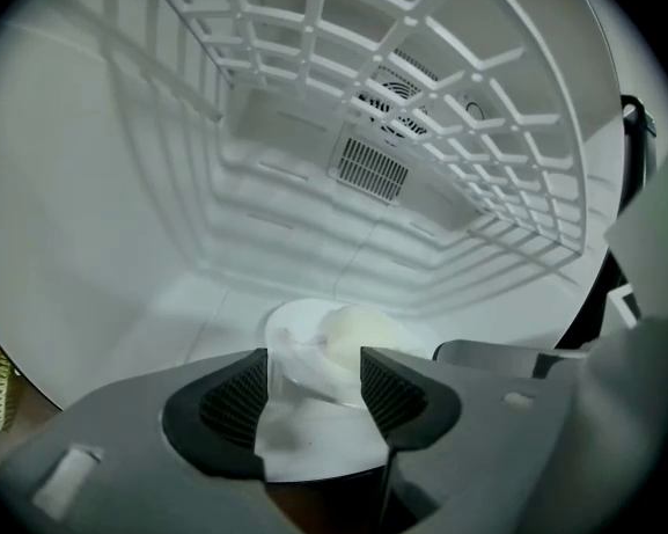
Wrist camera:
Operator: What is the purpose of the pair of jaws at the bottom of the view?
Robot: The jaws are used for gripping and holding objects.
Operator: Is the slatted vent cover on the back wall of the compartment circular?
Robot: No, the slatted vent cover is rectangular rather than circular.
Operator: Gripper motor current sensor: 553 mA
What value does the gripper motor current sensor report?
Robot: The gripper motor current sensor reports 553 mA.
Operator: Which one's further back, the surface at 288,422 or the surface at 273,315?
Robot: the surface at 273,315
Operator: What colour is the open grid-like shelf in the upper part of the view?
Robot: White.
